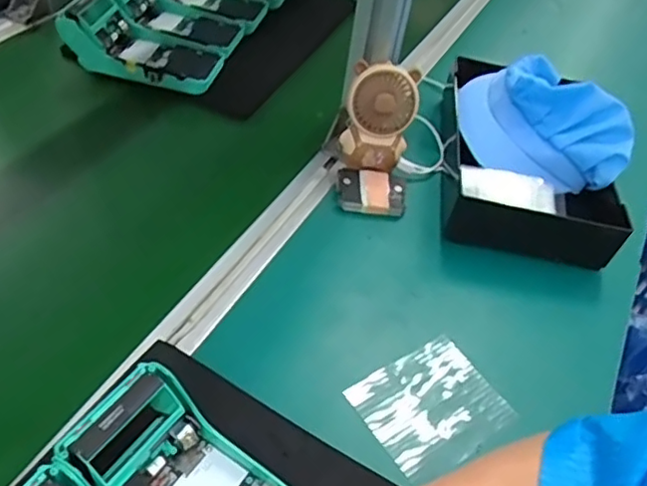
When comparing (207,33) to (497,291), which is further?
(207,33)

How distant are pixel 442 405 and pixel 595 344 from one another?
0.581 ft

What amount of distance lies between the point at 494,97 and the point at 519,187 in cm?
10.1

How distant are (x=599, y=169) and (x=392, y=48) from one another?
23.7 centimetres

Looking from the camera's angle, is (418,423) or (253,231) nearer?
(418,423)

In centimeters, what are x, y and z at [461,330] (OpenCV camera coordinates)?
(11.9, 7.5, 53.3)

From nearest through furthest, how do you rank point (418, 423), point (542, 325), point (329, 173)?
point (418, 423) < point (542, 325) < point (329, 173)

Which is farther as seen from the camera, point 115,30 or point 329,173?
point 115,30

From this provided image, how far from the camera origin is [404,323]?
1.757ft

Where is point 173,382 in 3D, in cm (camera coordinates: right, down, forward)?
(-9.3, 8.7, 38.2)

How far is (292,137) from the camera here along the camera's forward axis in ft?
2.313

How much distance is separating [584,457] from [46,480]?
0.287 metres

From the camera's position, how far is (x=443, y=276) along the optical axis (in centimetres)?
56.8

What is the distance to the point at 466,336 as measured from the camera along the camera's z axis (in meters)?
0.530

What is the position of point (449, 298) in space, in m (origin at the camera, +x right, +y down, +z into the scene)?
(0.113, 0.050, 0.552)

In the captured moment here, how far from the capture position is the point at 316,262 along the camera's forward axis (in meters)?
0.553

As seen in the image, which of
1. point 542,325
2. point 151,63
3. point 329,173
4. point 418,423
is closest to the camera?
point 418,423

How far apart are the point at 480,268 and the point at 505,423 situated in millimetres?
161

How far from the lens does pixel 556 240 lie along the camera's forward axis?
55.8 centimetres

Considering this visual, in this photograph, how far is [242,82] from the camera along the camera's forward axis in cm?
68.3

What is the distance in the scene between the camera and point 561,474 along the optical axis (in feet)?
1.090

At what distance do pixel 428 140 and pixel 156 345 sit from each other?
378mm

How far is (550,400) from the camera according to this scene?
0.515 m
